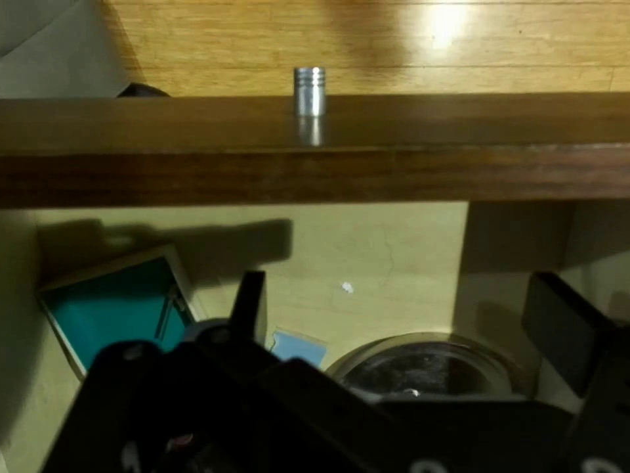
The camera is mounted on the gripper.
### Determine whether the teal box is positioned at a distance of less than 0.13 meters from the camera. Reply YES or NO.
NO

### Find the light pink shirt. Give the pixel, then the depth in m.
There isn't a light pink shirt in this view.

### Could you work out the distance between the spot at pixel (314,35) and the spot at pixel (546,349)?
1.100 meters

